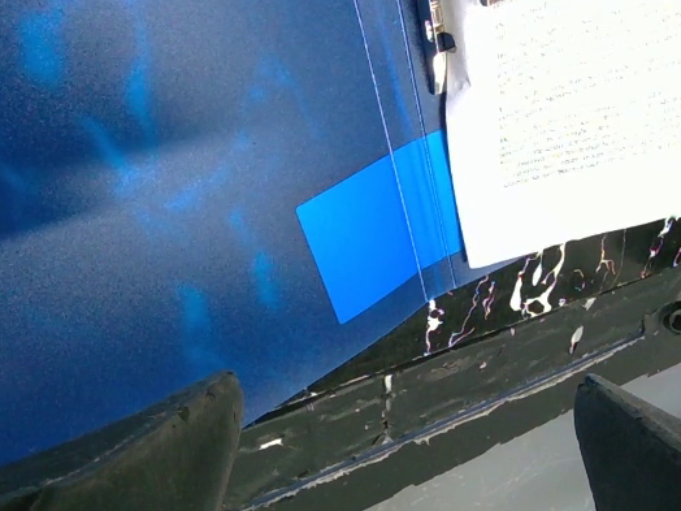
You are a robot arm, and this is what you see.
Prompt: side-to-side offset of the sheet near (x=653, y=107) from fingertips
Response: For the sheet: 12.0 cm to the right.

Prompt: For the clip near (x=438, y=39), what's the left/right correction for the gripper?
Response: 1.2 cm to the right, roughly.

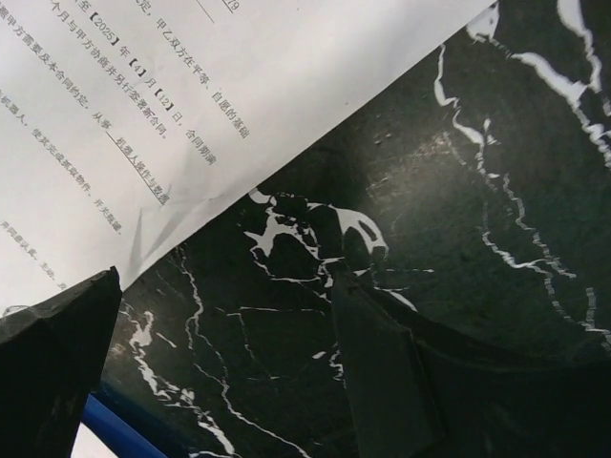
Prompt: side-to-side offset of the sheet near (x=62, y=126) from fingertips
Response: For the sheet near (x=62, y=126): 6.7 cm to the left.

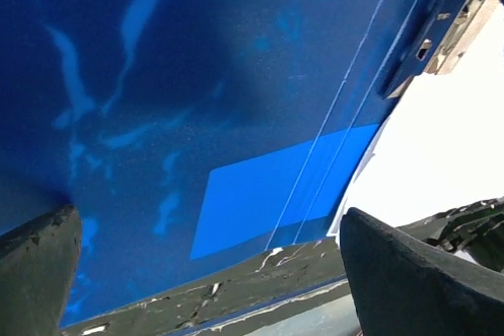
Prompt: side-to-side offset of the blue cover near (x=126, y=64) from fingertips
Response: For the blue cover: 2.1 cm to the left.

